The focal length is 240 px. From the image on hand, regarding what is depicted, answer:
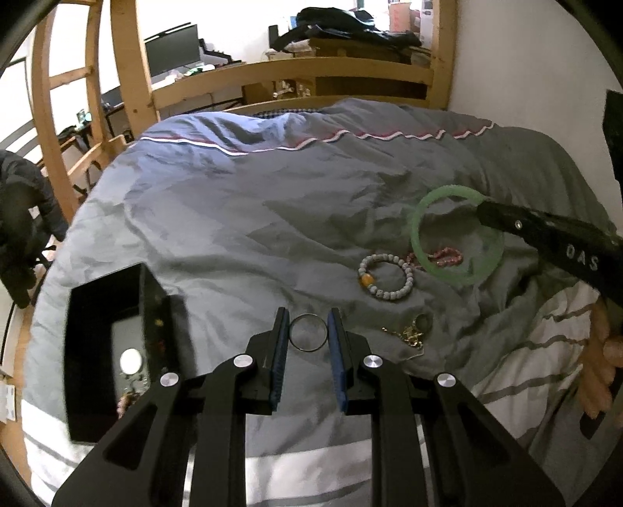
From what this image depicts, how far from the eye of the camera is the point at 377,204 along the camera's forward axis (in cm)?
31.5

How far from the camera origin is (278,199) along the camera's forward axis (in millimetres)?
320

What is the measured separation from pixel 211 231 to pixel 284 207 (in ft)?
0.323

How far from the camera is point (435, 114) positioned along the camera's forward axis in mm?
519

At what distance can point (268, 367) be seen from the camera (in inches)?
3.07

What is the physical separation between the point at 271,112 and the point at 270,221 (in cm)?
52.4

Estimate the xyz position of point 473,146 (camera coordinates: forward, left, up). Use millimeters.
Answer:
(454, -415, 284)

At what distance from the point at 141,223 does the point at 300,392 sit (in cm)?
29.0

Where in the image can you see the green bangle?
(417, 217)

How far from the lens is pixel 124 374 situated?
18.2 cm

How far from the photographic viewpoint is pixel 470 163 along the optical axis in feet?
1.274

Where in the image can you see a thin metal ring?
[308, 332]

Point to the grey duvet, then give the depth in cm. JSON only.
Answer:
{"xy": [241, 218], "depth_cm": 30.9}

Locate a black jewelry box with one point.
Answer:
[105,351]

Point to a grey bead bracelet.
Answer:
(386,277)

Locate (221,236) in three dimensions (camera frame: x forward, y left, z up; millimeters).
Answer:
(275, 105, 27)

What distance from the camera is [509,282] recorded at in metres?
0.225

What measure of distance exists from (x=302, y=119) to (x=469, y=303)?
1.713 feet

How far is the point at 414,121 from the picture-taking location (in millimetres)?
495

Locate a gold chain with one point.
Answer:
(409, 334)

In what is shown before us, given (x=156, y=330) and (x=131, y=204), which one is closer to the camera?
(x=156, y=330)

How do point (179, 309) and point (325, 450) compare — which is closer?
point (325, 450)

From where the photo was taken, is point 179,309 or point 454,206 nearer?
point 179,309
